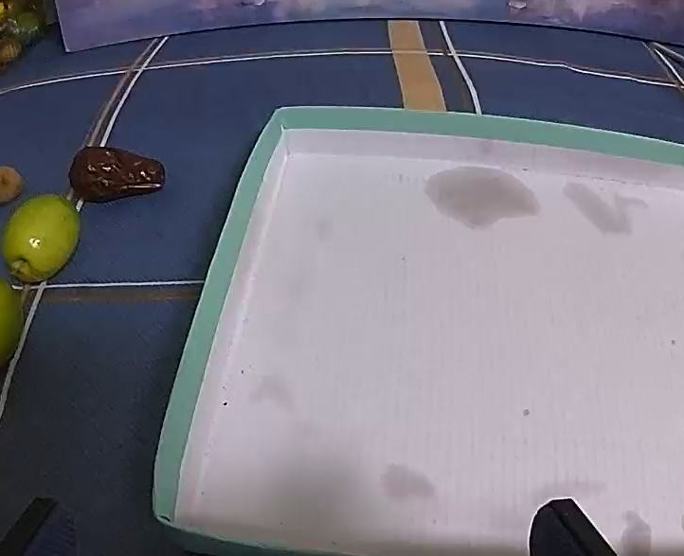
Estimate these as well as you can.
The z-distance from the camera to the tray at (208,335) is 22cm.
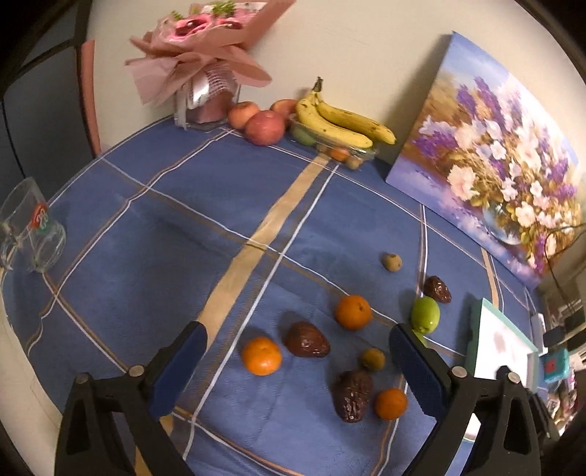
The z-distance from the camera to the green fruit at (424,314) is 23cm.
